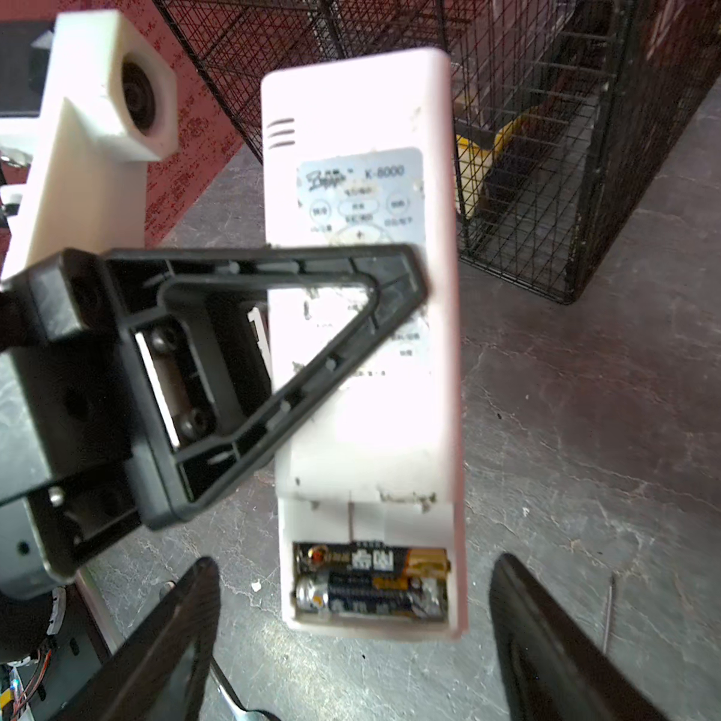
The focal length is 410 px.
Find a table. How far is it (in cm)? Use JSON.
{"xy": [715, 405], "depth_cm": 27.4}
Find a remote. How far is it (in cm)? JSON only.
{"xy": [365, 450], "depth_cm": 11.1}
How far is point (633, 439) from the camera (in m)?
0.281
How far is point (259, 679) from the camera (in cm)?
30.2
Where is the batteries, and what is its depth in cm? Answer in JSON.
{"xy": [371, 580], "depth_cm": 11.5}
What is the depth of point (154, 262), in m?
0.101
